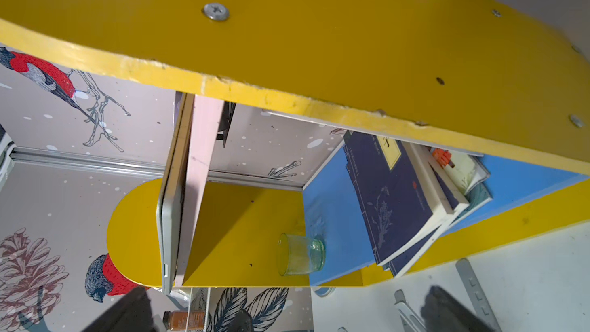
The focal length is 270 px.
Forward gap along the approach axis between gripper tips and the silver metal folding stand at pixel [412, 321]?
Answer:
0.146 metres.
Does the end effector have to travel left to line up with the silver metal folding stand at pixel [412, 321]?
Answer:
No.
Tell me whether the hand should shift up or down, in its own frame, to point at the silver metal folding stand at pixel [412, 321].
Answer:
Down.
